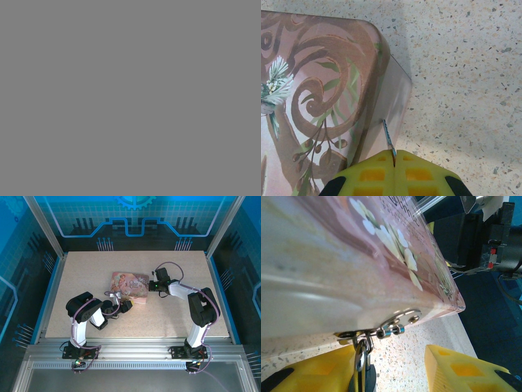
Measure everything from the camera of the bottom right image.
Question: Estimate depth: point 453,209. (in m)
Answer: 0.685 m

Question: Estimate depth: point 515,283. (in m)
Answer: 0.578 m

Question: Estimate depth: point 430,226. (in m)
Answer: 0.190 m

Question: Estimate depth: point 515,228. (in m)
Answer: 0.179 m

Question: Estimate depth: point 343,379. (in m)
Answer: 0.061 m

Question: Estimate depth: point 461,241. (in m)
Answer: 0.184 m

